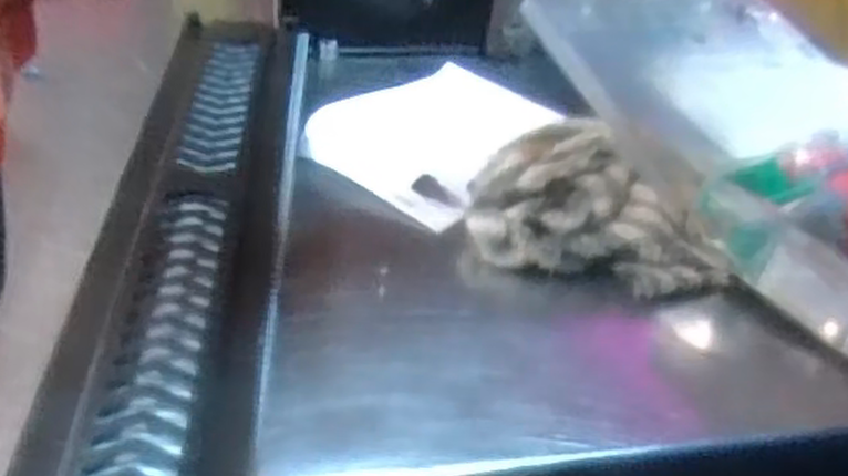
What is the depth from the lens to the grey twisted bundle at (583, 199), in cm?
39.7
